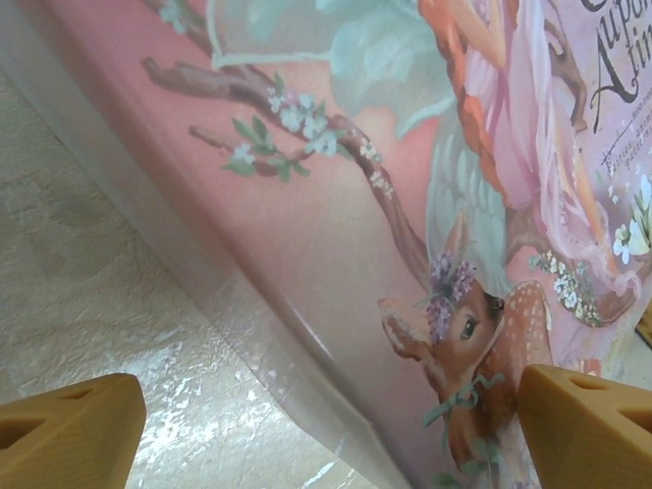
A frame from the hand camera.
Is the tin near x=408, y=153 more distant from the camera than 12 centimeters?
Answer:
no
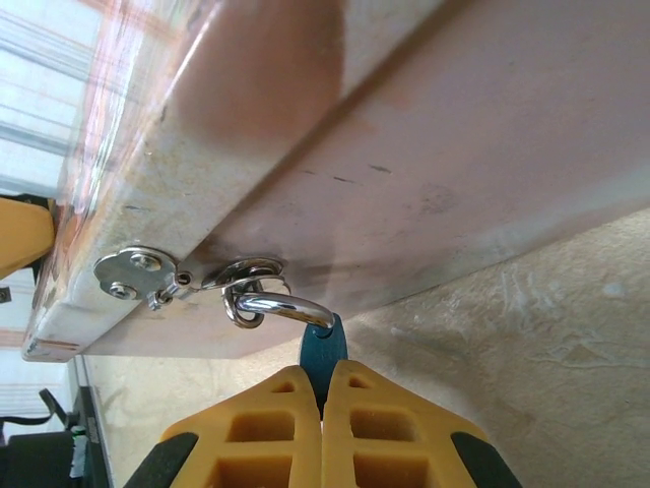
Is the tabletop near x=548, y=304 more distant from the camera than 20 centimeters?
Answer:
no
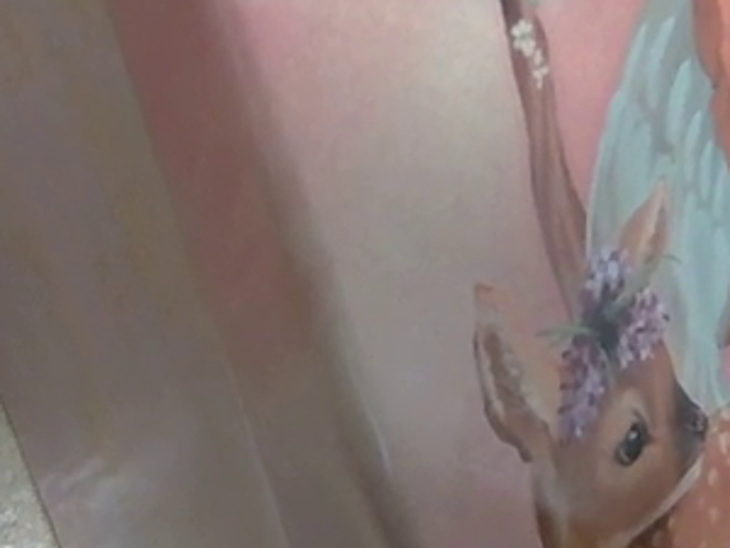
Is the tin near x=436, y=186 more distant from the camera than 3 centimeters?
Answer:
yes
